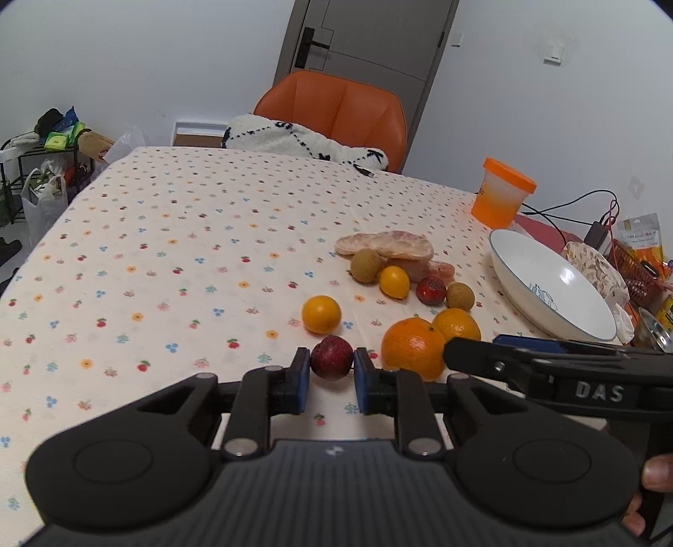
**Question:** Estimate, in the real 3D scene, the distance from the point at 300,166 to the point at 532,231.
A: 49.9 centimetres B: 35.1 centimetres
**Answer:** A

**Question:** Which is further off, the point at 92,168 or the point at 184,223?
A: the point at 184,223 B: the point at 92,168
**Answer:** B

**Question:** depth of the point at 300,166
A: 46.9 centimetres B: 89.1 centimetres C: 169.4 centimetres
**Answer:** A

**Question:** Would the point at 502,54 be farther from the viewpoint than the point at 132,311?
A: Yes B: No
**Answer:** A

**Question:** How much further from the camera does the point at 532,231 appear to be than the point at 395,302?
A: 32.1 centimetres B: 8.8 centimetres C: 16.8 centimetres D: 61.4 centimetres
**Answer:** A

